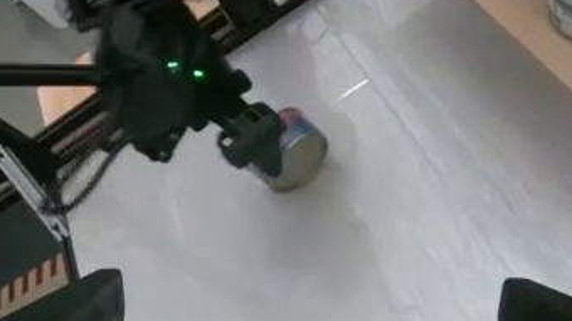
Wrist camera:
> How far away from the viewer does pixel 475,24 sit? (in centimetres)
62.7 cm
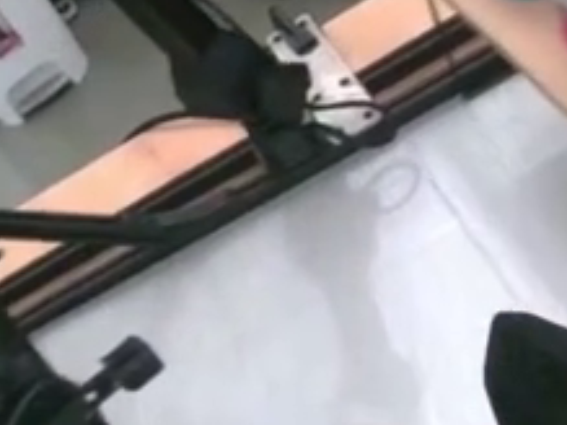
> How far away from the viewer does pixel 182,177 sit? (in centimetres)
83.3 cm
